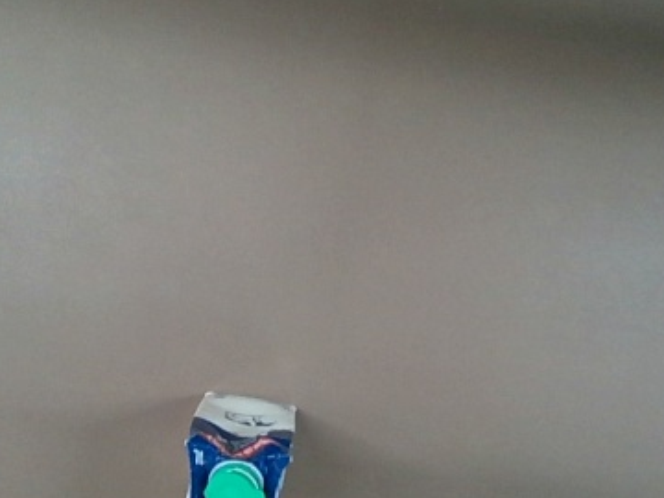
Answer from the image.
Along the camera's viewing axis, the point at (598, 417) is 23.3 in out.
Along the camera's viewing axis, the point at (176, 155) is 22.9 in out.
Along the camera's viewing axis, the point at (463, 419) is 23.0 in out.
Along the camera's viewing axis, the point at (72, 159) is 22.7 in out.
